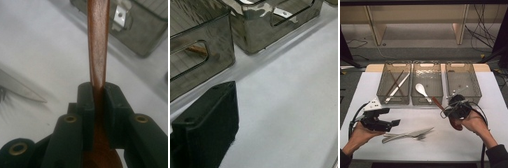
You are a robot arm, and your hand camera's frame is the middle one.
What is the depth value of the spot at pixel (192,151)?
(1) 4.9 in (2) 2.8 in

2

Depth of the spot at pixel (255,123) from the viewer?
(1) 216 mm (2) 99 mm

1

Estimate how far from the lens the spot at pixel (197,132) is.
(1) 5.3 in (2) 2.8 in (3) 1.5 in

2

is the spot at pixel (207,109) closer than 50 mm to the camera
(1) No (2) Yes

1

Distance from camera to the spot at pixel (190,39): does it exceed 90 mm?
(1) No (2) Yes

2

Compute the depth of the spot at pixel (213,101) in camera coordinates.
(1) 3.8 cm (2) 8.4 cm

2

